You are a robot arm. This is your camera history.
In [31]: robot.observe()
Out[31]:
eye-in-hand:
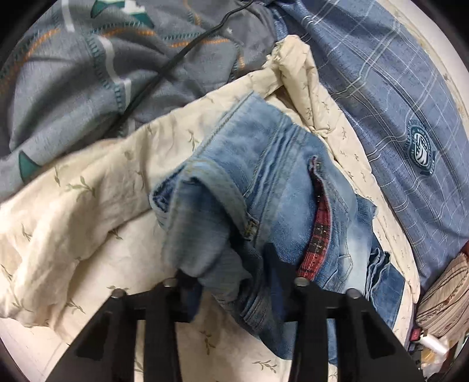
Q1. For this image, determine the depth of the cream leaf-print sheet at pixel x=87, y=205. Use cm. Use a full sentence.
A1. The cream leaf-print sheet at pixel x=87, y=205 has a depth from the camera of 7.2 centimetres.

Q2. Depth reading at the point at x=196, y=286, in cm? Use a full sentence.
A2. Judging by eye, the point at x=196, y=286 is 8.3 centimetres from the camera.

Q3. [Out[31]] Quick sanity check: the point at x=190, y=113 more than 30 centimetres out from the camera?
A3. Nope

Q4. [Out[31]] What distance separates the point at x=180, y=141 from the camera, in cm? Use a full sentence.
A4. The depth of the point at x=180, y=141 is 14.7 centimetres.

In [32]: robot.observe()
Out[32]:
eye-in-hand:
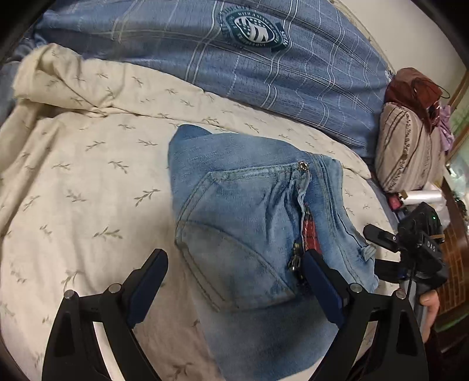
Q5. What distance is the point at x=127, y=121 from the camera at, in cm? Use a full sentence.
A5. The distance from the camera to the point at x=127, y=121 is 20.0 centimetres.

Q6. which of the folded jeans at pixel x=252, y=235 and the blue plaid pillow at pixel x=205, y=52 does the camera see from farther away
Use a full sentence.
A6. From the camera's viewpoint, the farther of the folded jeans at pixel x=252, y=235 and the blue plaid pillow at pixel x=205, y=52 is the blue plaid pillow.

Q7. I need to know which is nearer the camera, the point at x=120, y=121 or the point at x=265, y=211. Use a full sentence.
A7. Between the point at x=120, y=121 and the point at x=265, y=211, the one closer to the camera is the point at x=265, y=211.

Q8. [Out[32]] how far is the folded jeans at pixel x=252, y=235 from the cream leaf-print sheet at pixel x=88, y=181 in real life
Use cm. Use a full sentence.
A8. The 3D distance between the cream leaf-print sheet at pixel x=88, y=181 and the folded jeans at pixel x=252, y=235 comes to 16.2 centimetres.

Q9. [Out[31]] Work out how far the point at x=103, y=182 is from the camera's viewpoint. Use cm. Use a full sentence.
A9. The z-distance from the camera to the point at x=103, y=182 is 7.9 centimetres.

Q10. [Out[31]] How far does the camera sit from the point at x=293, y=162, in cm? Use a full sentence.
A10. Along the camera's viewing axis, the point at x=293, y=162 is 13.8 centimetres out.

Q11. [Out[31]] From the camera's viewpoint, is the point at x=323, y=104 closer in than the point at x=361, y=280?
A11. Nope

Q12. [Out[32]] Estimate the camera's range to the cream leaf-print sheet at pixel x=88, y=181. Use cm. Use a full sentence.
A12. The cream leaf-print sheet at pixel x=88, y=181 appears at a camera distance of 13.3 centimetres.

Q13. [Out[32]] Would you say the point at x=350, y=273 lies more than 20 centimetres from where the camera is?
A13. Nope

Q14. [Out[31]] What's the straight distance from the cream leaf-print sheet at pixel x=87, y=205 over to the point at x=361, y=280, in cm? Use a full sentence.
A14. The cream leaf-print sheet at pixel x=87, y=205 and the point at x=361, y=280 sit about 29.0 centimetres from each other.

